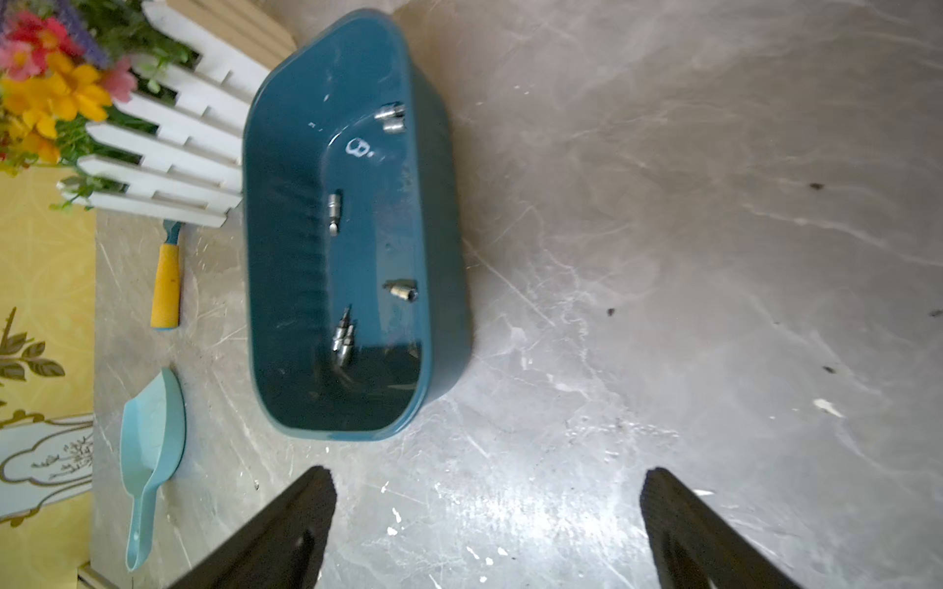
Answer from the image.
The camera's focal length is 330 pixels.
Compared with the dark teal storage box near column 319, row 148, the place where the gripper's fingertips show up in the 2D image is lower.
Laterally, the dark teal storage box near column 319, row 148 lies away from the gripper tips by 14.8 centimetres to the left.
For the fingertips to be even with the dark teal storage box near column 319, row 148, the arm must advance 25.7 centimetres.
